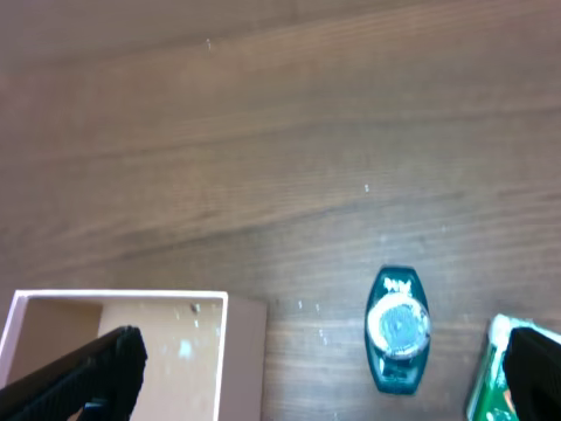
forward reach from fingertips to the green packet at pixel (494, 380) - 143 millimetres
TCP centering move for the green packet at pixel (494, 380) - right: 137 millimetres; down: 174 millimetres
